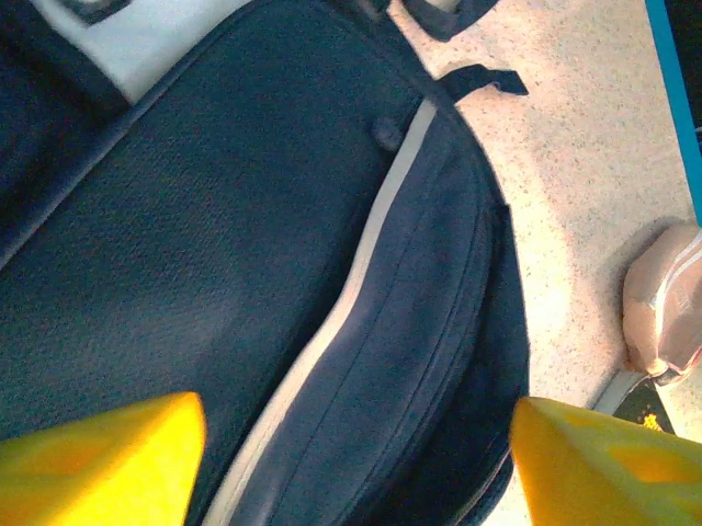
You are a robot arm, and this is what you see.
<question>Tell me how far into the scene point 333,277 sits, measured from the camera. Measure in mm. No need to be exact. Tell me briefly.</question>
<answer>185 millimetres, roughly.</answer>
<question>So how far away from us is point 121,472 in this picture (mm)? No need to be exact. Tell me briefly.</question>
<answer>It's about 63 millimetres away.</answer>
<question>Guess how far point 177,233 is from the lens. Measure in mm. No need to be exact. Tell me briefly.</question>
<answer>The depth is 152 millimetres.</answer>
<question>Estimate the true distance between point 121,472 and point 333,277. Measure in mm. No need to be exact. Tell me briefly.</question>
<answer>I'd say 127 millimetres.</answer>
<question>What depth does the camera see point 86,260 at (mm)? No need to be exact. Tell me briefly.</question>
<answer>About 136 millimetres from the camera.</answer>
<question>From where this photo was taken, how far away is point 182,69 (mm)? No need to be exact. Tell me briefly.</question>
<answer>Looks like 164 millimetres.</answer>
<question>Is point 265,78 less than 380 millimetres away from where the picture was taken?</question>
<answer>Yes</answer>
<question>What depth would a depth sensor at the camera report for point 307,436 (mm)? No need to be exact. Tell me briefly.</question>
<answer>Close to 166 millimetres.</answer>
